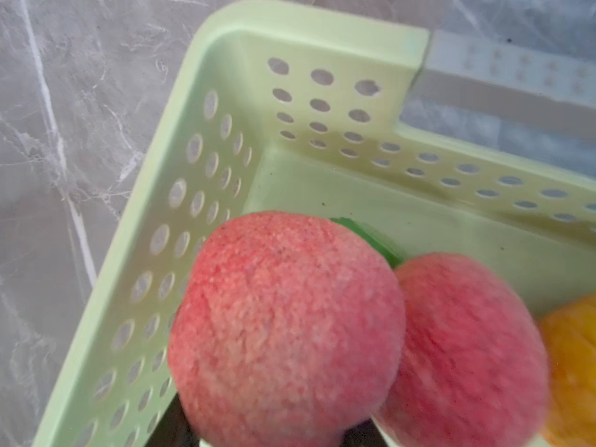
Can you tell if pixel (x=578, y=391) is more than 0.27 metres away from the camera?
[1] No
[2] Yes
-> 1
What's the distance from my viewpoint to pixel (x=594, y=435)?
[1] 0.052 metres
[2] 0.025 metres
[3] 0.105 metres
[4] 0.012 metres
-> 3
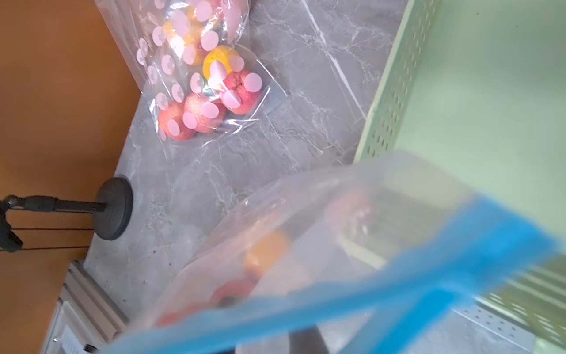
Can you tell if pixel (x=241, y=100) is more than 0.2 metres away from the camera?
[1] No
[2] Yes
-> 2
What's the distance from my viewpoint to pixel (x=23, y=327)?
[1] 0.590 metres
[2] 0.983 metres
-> 1
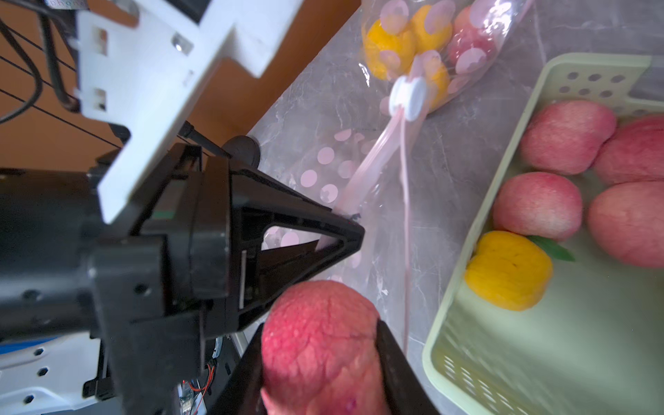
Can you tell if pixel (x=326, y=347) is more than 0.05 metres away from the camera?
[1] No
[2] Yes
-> 2
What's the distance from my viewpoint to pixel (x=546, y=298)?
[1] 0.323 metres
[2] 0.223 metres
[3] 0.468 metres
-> 2
